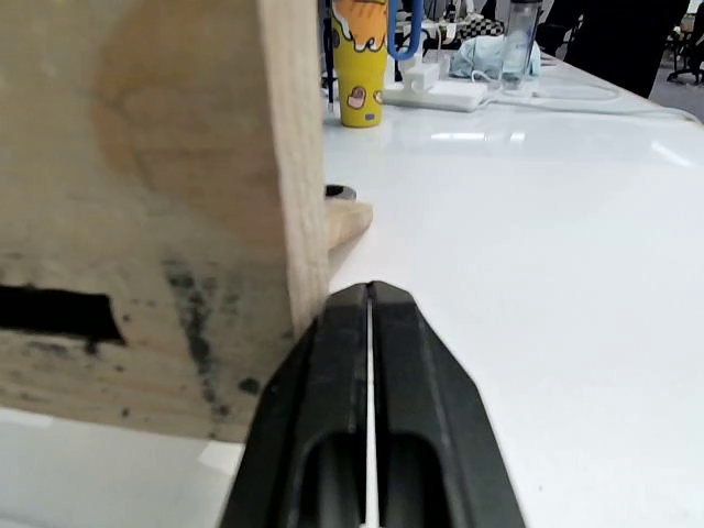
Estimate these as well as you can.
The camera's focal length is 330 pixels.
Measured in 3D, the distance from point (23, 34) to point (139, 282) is 5 centimetres.
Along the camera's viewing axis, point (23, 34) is 6 centimetres out.
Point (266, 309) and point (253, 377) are 2 centimetres apart.
